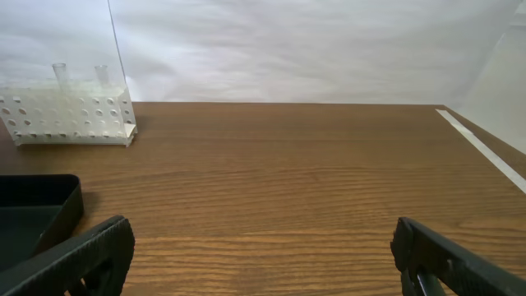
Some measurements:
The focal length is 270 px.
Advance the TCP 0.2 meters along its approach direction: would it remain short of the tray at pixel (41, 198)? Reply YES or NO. NO.
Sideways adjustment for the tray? 0.274 meters to the left.
